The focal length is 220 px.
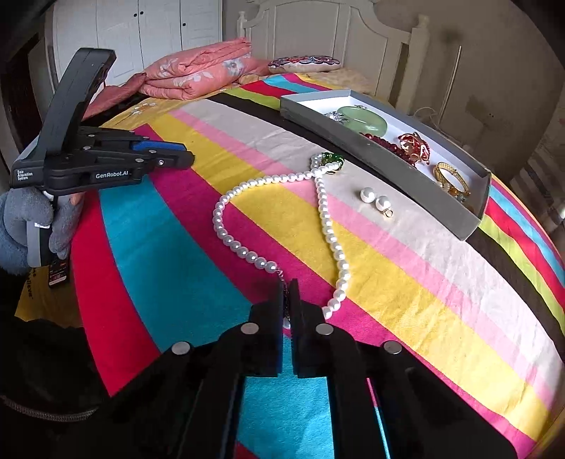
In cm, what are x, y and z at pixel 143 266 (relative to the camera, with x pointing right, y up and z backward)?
(-10.4, -2.4, -13.5)

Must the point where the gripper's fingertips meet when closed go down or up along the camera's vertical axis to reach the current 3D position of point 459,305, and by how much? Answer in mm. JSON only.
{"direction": "down", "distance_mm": 20}

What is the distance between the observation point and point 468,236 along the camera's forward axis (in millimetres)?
151

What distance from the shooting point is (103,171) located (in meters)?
0.10

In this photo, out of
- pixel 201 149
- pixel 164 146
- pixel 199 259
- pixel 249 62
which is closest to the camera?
pixel 199 259

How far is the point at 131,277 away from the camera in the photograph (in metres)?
0.13

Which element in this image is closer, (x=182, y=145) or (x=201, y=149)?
(x=182, y=145)

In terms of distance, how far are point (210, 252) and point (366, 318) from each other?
4.44 inches

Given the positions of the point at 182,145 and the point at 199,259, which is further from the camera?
the point at 182,145

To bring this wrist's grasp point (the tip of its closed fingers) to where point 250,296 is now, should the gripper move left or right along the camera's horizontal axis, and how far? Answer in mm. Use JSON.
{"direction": "left", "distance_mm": 22}

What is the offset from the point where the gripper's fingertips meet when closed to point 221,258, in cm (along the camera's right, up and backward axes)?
(-4.4, 2.0, -1.5)

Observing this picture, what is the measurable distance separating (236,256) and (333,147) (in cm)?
17.5

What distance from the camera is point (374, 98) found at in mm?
857

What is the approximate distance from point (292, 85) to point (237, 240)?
0.44m

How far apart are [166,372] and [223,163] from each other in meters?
0.20

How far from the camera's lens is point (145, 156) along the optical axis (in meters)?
0.14

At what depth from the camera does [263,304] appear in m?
0.09

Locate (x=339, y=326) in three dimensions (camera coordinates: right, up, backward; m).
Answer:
(0.033, -0.055, -0.118)

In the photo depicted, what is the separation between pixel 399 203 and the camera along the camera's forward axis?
186 millimetres

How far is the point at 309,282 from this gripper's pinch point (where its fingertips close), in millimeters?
17

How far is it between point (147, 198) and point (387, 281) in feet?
0.72

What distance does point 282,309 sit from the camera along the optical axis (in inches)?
3.61

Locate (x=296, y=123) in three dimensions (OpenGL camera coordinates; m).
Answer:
(0.016, 0.150, -0.270)

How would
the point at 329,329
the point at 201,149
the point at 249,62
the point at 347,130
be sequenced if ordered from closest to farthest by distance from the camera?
the point at 329,329
the point at 347,130
the point at 201,149
the point at 249,62

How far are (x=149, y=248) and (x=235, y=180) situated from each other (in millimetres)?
97

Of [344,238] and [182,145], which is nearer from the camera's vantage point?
[344,238]

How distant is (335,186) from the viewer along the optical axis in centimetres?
19.5
